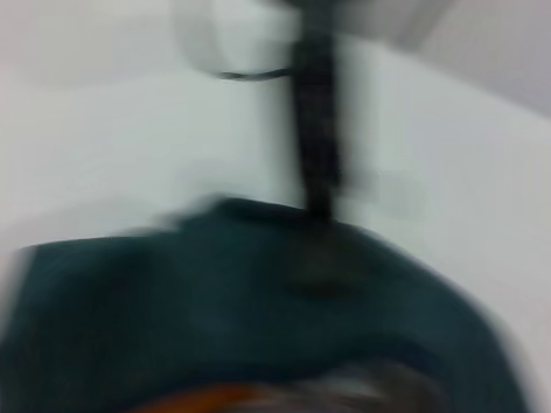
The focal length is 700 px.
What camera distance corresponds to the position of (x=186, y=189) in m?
0.533

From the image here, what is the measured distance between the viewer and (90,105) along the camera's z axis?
0.540 meters

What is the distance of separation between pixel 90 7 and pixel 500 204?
0.387 m

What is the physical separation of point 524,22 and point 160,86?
412 millimetres

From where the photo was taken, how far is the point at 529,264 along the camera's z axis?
0.589 m

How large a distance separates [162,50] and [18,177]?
0.594ft

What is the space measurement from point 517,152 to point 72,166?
0.402 m

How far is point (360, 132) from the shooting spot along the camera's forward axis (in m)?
0.608

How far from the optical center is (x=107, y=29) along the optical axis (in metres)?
0.589

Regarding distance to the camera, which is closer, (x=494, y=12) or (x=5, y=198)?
(x=5, y=198)

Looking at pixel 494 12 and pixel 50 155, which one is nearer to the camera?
pixel 50 155

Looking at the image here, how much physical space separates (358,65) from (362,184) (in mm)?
142

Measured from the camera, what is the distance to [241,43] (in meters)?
0.645

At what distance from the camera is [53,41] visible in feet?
1.835

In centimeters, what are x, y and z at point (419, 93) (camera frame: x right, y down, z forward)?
(13.6, -10.6, 66.8)

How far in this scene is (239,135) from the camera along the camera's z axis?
22.91 inches

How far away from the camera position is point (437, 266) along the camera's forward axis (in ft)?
1.820

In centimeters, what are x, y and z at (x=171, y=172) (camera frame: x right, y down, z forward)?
(-7.9, -2.6, 53.6)

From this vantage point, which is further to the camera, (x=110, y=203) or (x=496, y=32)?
(x=496, y=32)

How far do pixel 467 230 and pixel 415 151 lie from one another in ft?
0.276

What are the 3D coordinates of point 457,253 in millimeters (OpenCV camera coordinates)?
(145, 38, 569)
